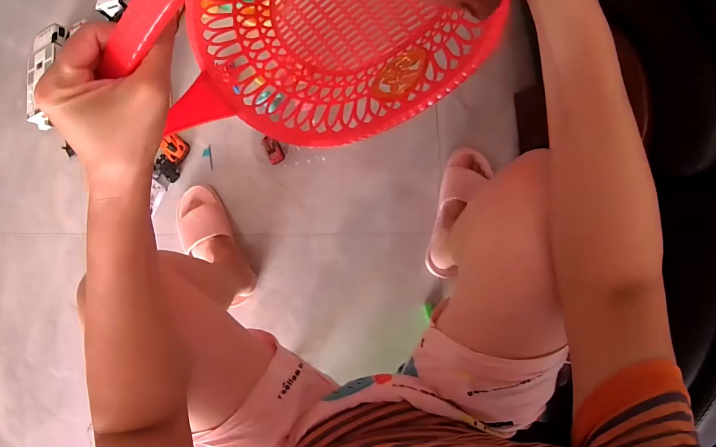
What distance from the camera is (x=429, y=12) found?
0.424 m

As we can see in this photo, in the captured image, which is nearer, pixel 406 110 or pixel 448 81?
pixel 448 81

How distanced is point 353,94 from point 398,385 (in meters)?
0.361

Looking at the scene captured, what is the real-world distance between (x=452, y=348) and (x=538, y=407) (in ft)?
0.430

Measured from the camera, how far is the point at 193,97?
0.449m

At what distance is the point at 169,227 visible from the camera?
70.1 centimetres

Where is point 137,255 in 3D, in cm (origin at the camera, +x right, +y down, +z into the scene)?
(-13.4, 2.0, 20.1)

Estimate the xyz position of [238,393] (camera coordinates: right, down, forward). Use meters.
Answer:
(-0.114, 0.168, 0.329)

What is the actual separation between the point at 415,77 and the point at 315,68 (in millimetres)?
178

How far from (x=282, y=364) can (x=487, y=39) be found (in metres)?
0.407

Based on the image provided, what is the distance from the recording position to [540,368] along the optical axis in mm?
313

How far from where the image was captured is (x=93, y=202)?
17.7 cm

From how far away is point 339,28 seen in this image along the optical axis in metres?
0.474

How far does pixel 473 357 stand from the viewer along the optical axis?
0.341 m

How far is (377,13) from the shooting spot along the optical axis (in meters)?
0.444

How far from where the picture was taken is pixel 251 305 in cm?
71.2

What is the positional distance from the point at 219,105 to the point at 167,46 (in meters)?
0.315

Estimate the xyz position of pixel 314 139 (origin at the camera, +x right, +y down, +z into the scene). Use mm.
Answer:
(-54, -108, 470)

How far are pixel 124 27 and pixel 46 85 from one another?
0.167 ft
